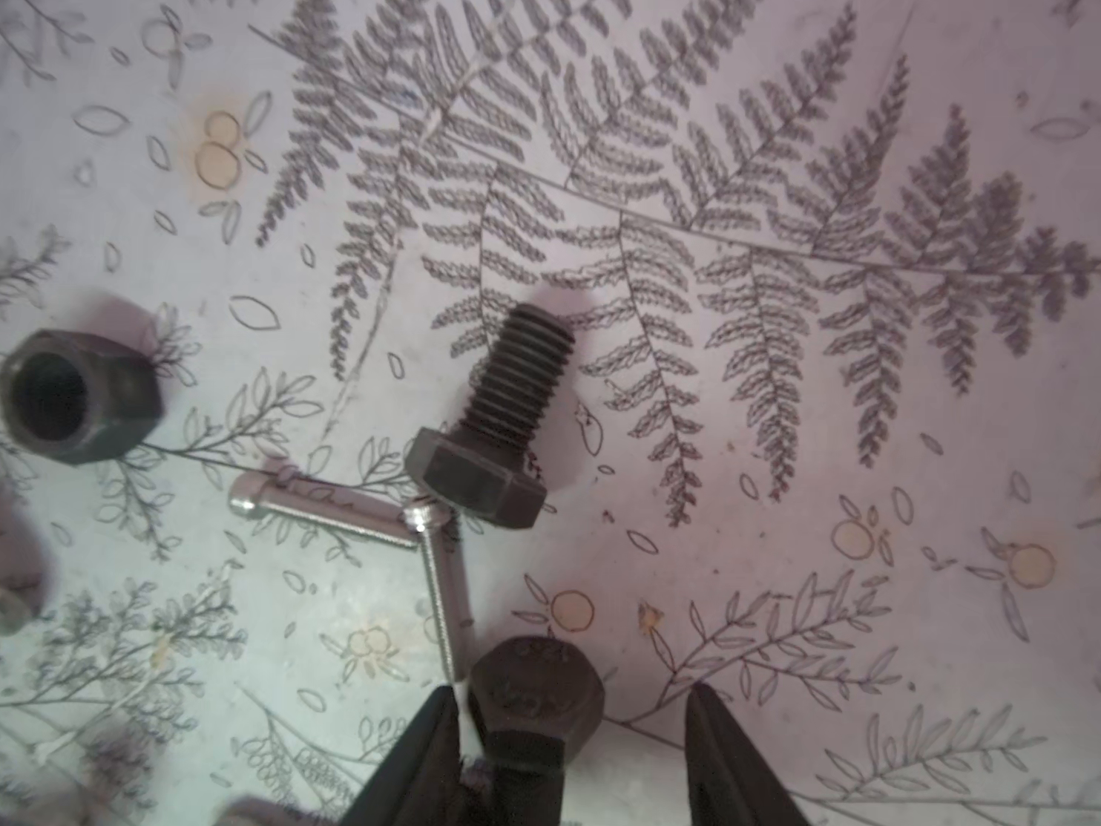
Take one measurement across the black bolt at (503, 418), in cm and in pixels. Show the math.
Real size: about 3.4 cm
Edges: (461, 509), (551, 315)
Size in pixels = sqrt((551 - 461)^2 + (509 - 315)^2) = 214 px
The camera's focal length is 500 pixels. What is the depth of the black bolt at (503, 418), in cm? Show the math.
Depth = focal length * real size / size in pixels = 500 * 3.4 / 214 = 7.9 cm
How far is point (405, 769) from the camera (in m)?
0.074
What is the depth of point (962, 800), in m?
0.101
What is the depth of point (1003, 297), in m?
0.094
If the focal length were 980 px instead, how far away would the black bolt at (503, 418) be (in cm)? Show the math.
Depth = focal length * real size / size in pixels = 980 * 3.4 / 214 = 15.6 cm
